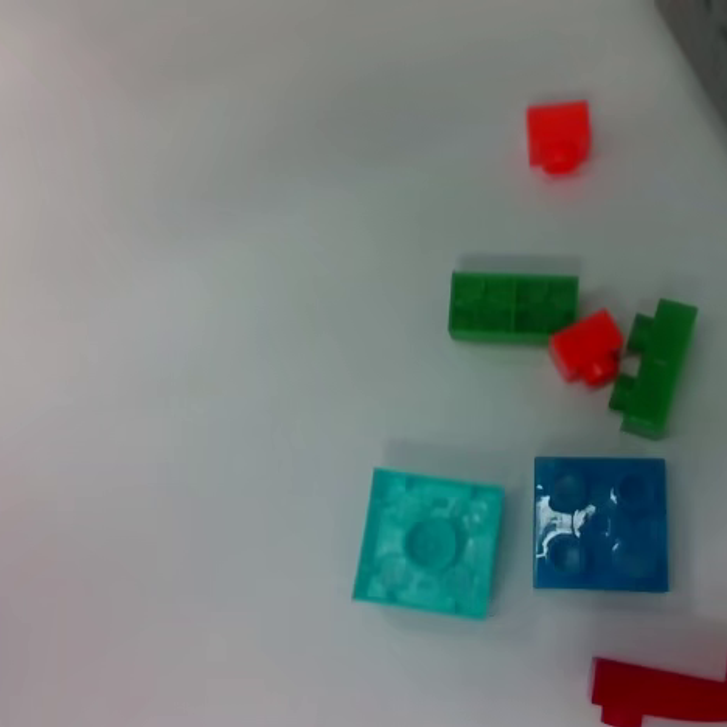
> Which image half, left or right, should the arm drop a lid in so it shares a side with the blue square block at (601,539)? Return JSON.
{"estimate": "right"}
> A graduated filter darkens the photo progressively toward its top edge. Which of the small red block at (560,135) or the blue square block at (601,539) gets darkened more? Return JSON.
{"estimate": "the small red block"}
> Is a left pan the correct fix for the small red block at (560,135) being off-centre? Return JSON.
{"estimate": "no"}
